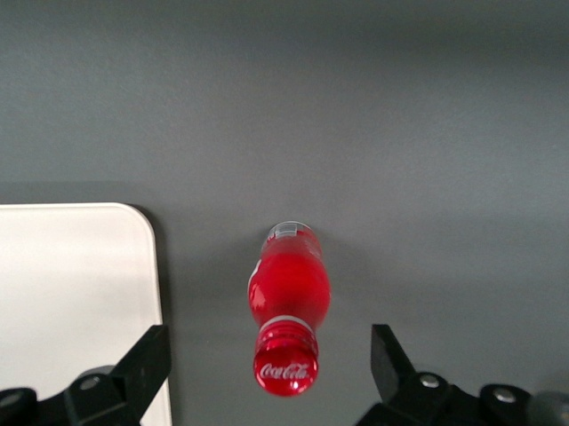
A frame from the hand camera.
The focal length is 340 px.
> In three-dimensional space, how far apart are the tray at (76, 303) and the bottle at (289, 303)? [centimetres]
24.2 centimetres
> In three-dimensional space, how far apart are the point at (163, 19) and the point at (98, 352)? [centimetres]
30.7 centimetres
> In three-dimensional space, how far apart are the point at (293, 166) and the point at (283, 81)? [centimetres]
7.2 centimetres
